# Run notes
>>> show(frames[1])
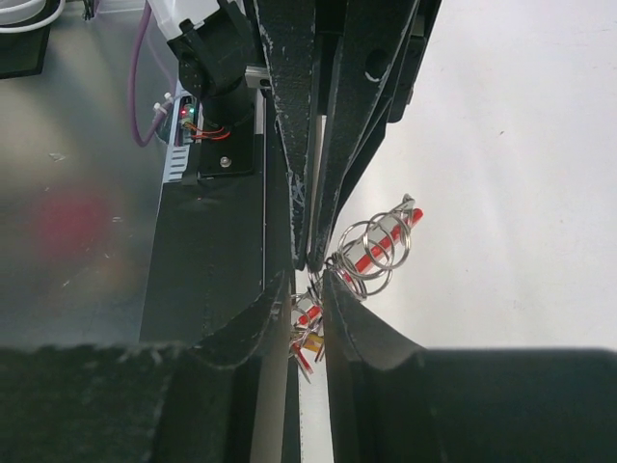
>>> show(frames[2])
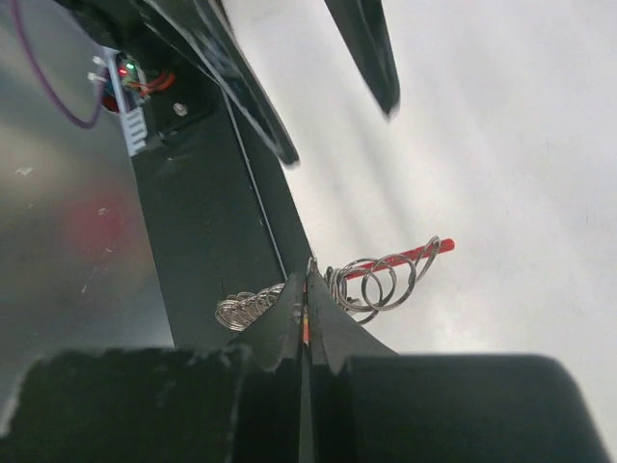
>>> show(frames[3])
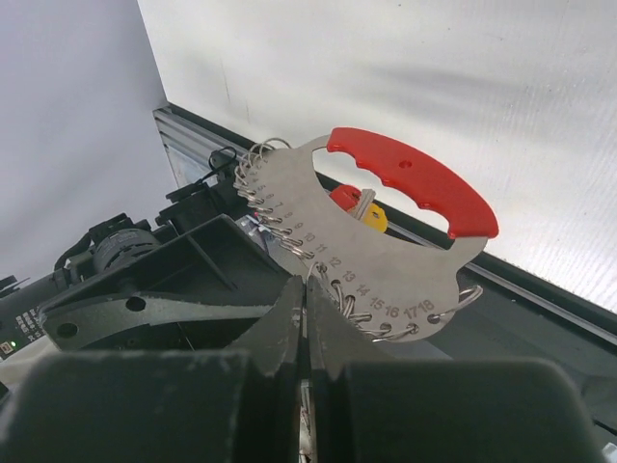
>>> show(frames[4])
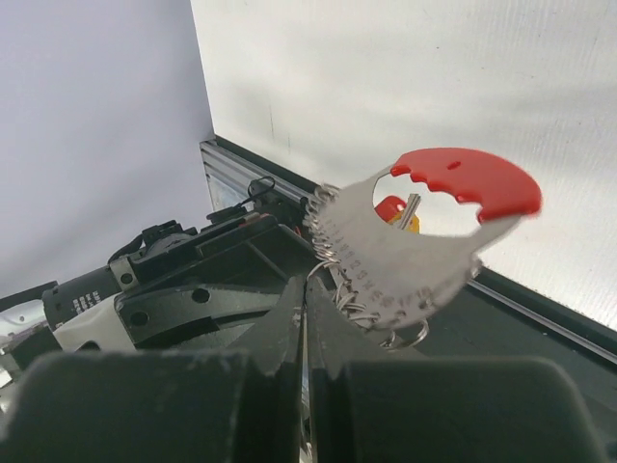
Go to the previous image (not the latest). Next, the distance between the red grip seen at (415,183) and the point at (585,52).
142 millimetres
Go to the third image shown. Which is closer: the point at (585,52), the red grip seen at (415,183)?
the red grip seen at (415,183)
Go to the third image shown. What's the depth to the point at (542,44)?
232 millimetres
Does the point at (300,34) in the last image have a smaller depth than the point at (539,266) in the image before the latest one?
no
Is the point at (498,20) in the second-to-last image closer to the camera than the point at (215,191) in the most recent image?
yes
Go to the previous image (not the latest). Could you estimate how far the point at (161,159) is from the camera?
811 millimetres
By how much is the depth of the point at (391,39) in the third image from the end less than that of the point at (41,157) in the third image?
275 millimetres
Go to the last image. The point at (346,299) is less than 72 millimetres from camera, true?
no
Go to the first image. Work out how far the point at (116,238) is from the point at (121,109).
209 millimetres
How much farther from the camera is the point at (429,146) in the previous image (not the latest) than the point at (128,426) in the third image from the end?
299 millimetres
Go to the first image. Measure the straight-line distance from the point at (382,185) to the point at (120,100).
396 millimetres
